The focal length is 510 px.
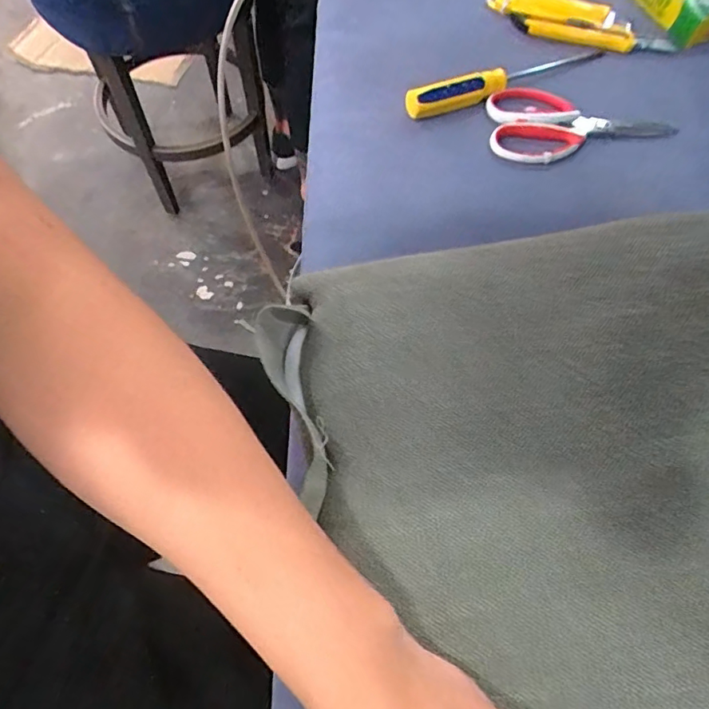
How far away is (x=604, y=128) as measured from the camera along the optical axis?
0.53 m

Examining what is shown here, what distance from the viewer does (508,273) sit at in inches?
14.27

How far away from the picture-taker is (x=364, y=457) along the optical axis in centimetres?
32.4

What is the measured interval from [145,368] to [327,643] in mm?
156

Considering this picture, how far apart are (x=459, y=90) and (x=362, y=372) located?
1.186 ft

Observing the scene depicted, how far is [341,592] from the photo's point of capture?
0.846 feet

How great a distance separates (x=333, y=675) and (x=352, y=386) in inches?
6.43

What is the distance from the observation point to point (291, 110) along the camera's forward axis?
1.33 metres

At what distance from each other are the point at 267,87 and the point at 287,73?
0.649 feet

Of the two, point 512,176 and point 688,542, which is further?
point 512,176

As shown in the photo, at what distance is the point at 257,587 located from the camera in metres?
0.24

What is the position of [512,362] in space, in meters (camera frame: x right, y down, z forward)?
(0.104, 0.005, 0.335)

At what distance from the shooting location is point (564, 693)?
0.27 meters

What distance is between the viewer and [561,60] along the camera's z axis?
0.58 metres

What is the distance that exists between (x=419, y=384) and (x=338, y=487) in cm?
8.4

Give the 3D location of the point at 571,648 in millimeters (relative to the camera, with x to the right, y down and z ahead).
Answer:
(118, 161, 279)

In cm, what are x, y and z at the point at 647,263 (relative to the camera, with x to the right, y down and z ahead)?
(20.6, -6.4, 35.9)

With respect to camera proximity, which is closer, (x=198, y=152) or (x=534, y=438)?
(x=534, y=438)

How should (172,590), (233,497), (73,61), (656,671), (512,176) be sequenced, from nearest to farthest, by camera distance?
(233,497) < (656,671) < (172,590) < (512,176) < (73,61)

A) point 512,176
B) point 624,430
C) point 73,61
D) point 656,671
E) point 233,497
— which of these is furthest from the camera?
point 73,61

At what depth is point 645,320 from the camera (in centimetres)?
34.5

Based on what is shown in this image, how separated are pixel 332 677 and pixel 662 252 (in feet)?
1.12

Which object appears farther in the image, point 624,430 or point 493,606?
point 624,430
